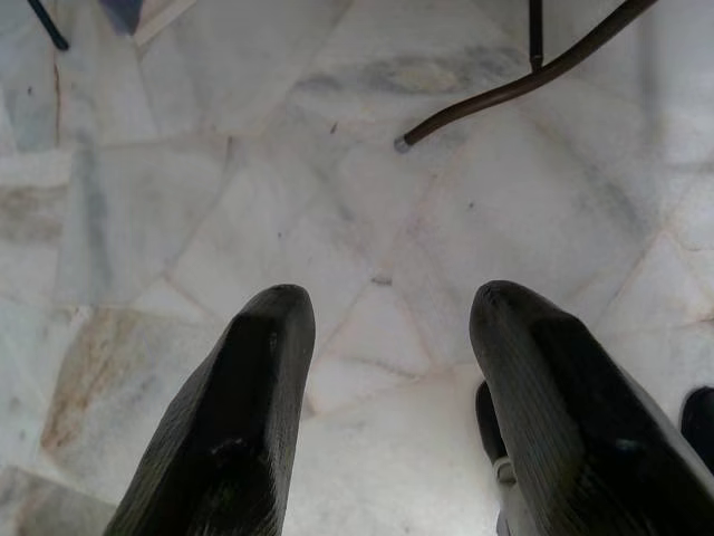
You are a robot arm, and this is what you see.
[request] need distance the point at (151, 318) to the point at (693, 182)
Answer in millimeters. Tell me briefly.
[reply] Approximately 902 millimeters.
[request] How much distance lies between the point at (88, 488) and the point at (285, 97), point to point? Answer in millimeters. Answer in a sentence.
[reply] They're about 778 millimeters apart.
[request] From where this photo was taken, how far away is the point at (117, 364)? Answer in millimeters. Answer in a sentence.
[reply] The depth is 816 millimeters.
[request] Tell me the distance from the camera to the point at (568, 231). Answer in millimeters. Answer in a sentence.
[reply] It's about 679 millimeters away.
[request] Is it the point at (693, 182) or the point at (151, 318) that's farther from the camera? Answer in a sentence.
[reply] The point at (151, 318) is more distant.
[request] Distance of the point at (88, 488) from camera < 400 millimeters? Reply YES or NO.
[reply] NO
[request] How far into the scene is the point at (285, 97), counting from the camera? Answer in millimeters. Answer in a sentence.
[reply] Its depth is about 832 millimeters.
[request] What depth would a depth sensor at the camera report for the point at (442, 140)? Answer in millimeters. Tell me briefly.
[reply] Somewhere near 752 millimeters.
